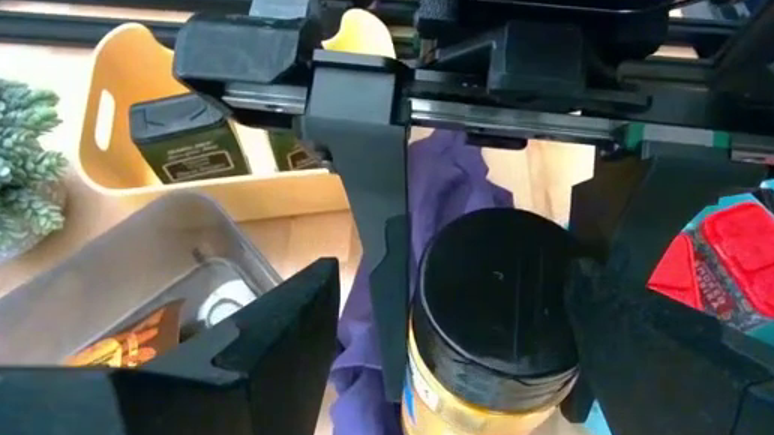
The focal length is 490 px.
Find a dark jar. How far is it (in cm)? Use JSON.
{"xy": [185, 141], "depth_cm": 30.9}
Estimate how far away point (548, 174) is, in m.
0.404
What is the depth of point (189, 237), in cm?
32.4
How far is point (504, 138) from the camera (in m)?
0.154
